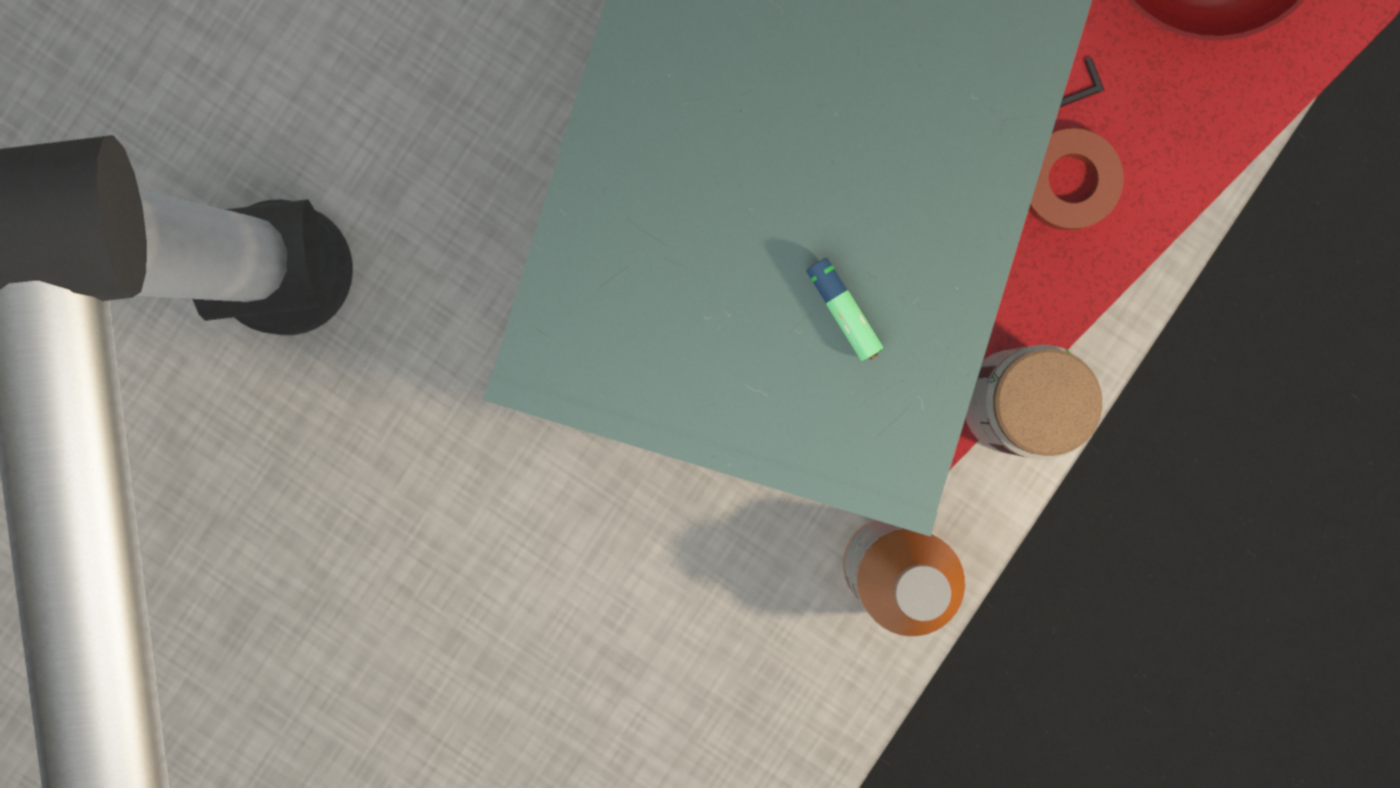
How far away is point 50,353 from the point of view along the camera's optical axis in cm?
78.8

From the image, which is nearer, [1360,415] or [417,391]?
[417,391]

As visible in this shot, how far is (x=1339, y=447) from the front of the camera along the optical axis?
2.193m

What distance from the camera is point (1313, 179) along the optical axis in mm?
2194

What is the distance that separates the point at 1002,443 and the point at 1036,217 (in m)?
0.181

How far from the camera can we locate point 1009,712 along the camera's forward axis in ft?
7.194

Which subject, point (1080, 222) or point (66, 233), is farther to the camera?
point (1080, 222)

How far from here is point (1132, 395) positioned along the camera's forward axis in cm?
219.3

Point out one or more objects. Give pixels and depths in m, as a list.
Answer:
- battery [844,309]: 0.825 m
- jar [1035,402]: 1.175 m

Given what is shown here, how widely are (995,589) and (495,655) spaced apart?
993 mm

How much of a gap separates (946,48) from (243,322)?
0.598 metres

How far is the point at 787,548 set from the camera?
1.310 m

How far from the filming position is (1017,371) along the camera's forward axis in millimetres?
1175

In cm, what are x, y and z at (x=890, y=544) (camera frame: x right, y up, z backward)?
(11.0, -8.7, -116.5)

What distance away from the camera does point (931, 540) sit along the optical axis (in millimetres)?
1166

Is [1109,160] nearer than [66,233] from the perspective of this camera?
No

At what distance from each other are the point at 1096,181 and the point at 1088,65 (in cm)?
7.6

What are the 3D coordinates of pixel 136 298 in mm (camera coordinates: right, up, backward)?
(-364, 62, -1310)
